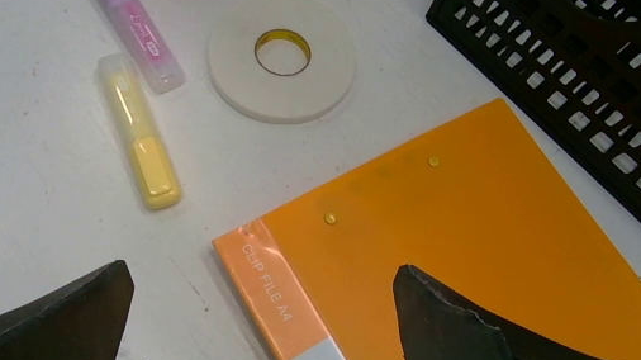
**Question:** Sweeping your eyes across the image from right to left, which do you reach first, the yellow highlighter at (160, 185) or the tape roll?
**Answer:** the tape roll

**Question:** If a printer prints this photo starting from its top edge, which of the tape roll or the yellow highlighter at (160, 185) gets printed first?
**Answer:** the tape roll

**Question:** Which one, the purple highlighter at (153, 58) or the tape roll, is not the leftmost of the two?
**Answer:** the tape roll

